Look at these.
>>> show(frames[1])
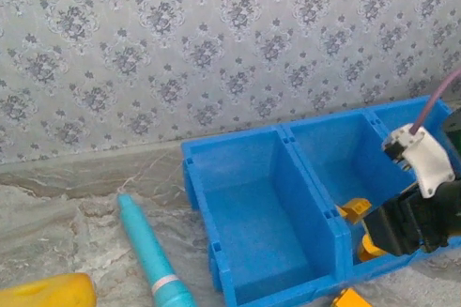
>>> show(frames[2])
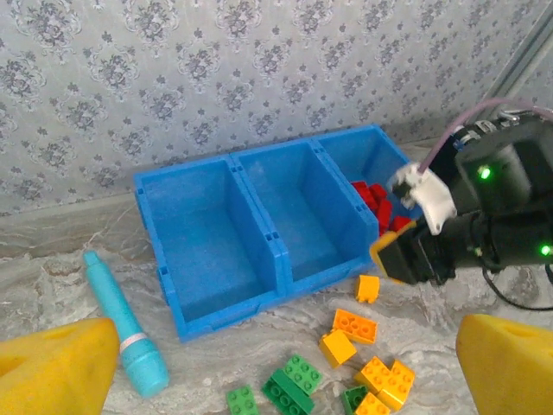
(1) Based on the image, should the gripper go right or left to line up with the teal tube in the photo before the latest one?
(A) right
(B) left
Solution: (B)
